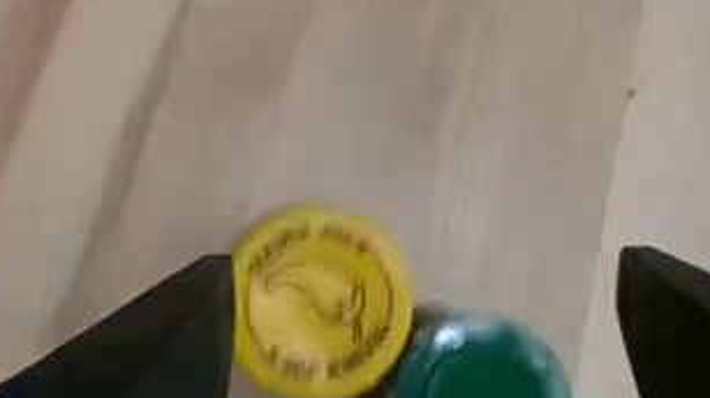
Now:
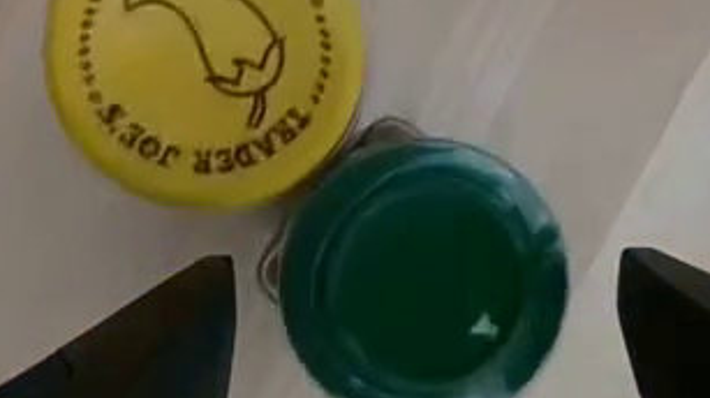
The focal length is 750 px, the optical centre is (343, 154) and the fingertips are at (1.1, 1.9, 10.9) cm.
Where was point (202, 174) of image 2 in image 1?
[333, 378]
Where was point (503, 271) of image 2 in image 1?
[528, 392]
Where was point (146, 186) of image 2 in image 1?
[302, 394]
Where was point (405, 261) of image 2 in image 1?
out of view
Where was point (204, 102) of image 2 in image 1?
[324, 334]
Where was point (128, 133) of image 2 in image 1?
[284, 364]
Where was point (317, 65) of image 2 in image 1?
[385, 293]
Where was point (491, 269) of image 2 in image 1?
[521, 392]
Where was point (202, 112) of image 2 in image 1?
[324, 340]
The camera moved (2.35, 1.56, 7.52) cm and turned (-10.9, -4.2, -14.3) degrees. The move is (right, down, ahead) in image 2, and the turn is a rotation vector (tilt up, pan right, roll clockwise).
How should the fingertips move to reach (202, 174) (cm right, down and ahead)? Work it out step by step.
In image 1: (333, 378)
Lens distortion: small
Without the rotation = (333, 378) rotated by (10.9, 4.2, 14.3) degrees = (351, 228)
Shift in x = 351 - 202 = 149 px
Pixels from centre = 351 - 343 = 8 px
Depth = (focal length * move right - pixels from centre * move ahead) / shift = (750 * 2.35 - 8 * 7.52) / 149 = (1762.5 - 60.16) / 149 = 1702.34 / 149 = 11.4 cm
Right of the camera = (x - centre x) * depth / focal length = (202 - 343) * 11.4 / 750 = -2.1 cm
Down from the camera = (y - centre y) * depth / focal length = (174 - 154) * 11.4 / 750 = 0.3 cm
From the fingertips = (right, down, depth) - fingertips = (-2.1, 0.3, 11.4) - (1.1, 1.9, 10.9) = (-3.2, -1.6, 0.5) cm
Between the fingers? maybe
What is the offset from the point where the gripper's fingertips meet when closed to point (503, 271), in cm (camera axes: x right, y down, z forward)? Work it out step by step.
In image 1: (528, 392)
Lens distortion: small, but there's too little parallax to triangulate reliably
Estimated depth ~ 11.3 cm
Right of the camera = (x - centre x) * depth / focal length = (503 - 343) * 11.3 / 750 = 2.4 cm
Down from the camera = (y - centre y) * depth / focal length = (271 - 154) * 11.3 / 750 = 1.8 cm
From the fingertips = (right, down, depth) - fingertips = (2.4, 1.8, 11.3) - (1.1, 1.9, 10.9) = (1.3, -0.1, 0.4) cm
Between the fingers? yes
